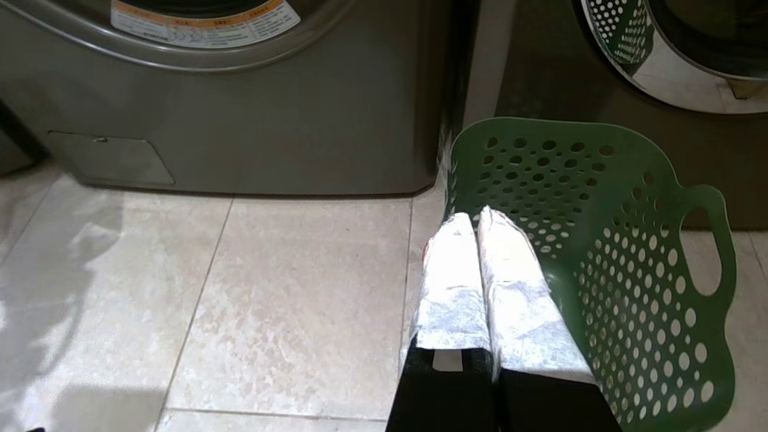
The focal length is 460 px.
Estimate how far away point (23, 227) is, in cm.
78.6
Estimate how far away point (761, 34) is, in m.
0.556
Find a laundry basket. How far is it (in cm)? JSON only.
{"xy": [620, 271], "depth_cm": 65.1}
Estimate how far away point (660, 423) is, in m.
0.515
